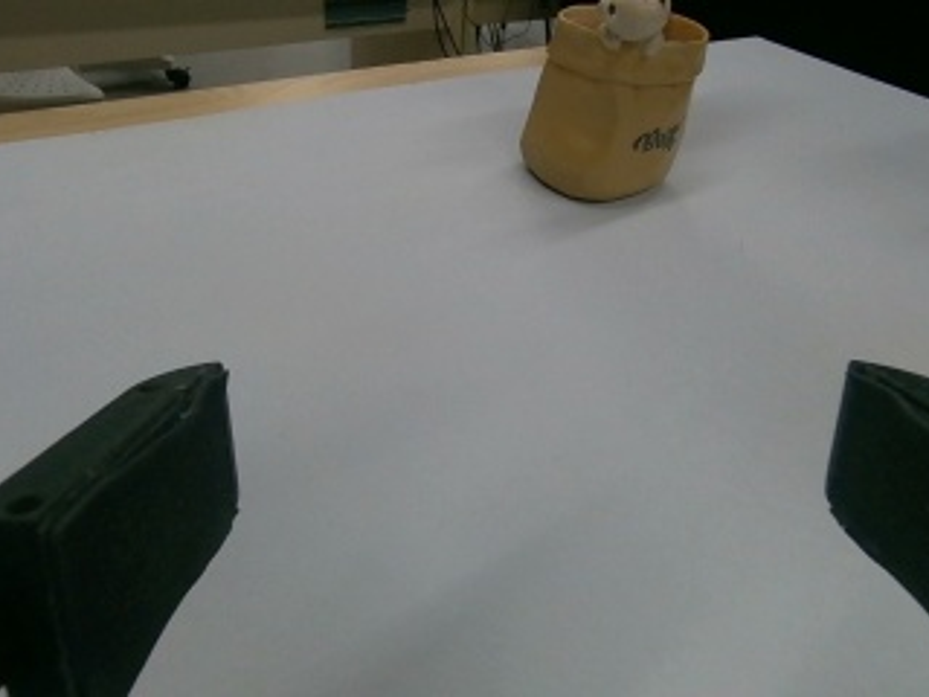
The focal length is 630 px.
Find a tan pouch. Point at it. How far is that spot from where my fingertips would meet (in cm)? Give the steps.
Where the fingertips would meet: pixel (519, 390), depth ≈ 11.4 cm
Tan pouch: pixel (608, 114), depth ≈ 29.5 cm
Forward = object depth - fingertip depth = 29.5 - 11.4 = 18.1 cm
Right of the fingertips ≈ 5.7 cm
Down from the fingertips ≈ -11.7 cm
Total distance = √(forward² + right² + down²) = √(18.1² + 5.7² + (-11.7)²) = 22.3 cm
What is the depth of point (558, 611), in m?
0.16
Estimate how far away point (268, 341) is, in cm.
22.4
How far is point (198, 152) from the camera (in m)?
0.33
